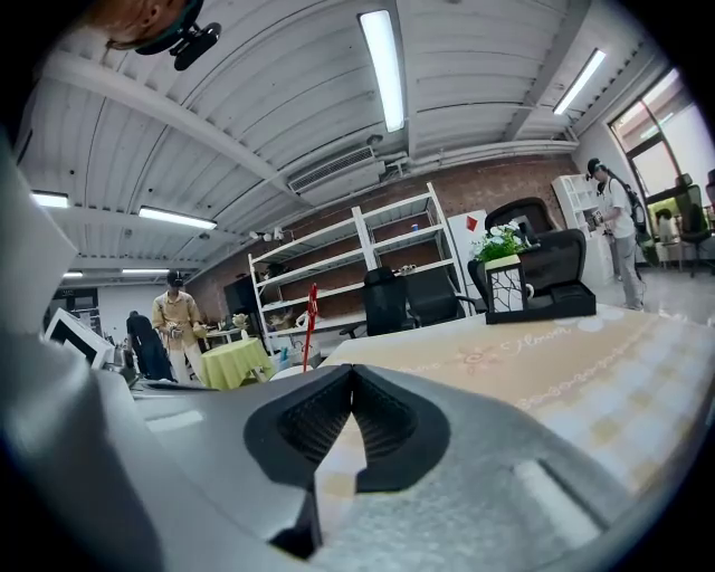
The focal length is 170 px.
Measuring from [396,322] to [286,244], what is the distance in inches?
83.86

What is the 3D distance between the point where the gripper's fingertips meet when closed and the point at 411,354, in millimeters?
360

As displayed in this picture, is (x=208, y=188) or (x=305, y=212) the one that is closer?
(x=208, y=188)

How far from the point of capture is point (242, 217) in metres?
2.926

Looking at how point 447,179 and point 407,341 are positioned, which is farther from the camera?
point 447,179

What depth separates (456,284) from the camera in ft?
6.440

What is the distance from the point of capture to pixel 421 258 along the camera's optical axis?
8.117ft

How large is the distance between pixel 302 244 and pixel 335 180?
3.564 ft

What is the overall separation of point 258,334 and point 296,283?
1324 millimetres

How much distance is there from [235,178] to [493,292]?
2.990m

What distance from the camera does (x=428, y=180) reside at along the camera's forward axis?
2.400m

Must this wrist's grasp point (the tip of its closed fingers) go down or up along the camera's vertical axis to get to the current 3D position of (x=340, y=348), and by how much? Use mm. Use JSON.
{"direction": "down", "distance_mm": 193}

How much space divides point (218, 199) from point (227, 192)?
23.0 cm

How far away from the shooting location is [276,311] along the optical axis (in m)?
3.062

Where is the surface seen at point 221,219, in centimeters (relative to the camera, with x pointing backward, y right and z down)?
(-270.6, -256.0, -122.5)

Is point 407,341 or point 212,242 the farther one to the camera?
point 212,242

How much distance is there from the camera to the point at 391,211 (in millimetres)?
2150

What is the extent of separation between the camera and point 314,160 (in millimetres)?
2118

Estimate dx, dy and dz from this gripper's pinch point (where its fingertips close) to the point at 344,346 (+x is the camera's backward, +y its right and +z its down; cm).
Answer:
(-50.0, -2.3, 19.0)

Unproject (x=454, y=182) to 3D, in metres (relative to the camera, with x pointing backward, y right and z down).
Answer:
(-2.275, 1.652, -1.622)

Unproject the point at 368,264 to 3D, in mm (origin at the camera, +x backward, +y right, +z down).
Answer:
(-2049, 188, -219)

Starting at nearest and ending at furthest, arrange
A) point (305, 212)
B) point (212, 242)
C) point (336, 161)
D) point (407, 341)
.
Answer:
point (407, 341), point (336, 161), point (305, 212), point (212, 242)

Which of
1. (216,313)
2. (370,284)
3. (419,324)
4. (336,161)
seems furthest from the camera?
(216,313)

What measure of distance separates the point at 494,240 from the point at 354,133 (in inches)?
90.26

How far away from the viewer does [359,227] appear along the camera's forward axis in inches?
81.74

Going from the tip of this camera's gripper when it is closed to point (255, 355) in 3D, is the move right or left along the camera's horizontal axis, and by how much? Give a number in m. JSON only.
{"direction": "left", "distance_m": 0.909}

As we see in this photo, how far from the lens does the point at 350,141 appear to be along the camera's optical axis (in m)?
1.892
